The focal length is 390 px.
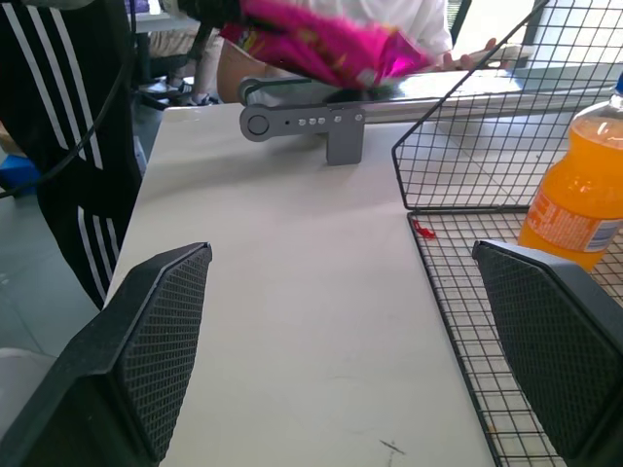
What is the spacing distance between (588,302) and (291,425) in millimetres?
198

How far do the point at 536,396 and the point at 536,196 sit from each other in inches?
10.74

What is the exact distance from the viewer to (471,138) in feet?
1.687

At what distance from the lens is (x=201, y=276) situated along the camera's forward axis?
0.310 ft

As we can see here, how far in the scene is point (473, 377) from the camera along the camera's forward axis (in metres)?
0.246

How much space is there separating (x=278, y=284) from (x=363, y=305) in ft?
0.229

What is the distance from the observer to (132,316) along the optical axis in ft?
0.209

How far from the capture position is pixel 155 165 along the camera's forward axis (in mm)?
461

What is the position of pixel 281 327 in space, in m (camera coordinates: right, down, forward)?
(-0.020, 0.069, 0.279)

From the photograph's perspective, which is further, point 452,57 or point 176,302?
point 452,57

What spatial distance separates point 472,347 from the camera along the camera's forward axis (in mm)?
264

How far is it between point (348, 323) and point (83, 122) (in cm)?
59.7

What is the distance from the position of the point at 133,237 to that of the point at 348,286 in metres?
0.206

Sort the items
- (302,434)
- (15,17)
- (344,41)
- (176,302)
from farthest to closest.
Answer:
(15,17)
(344,41)
(302,434)
(176,302)

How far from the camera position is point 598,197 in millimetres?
260

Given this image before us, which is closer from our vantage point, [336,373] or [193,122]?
[336,373]

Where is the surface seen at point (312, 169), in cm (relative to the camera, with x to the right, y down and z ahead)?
(0.4, -7.4, 45.1)

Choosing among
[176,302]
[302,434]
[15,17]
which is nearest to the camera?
[176,302]

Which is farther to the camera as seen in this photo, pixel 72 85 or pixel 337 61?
pixel 72 85

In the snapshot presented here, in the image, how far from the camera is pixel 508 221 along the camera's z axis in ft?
1.229

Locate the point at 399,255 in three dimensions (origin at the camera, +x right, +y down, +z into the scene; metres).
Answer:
(0.079, 0.020, 0.337)

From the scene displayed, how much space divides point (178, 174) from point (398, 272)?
10.96 inches

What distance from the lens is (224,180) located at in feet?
1.428
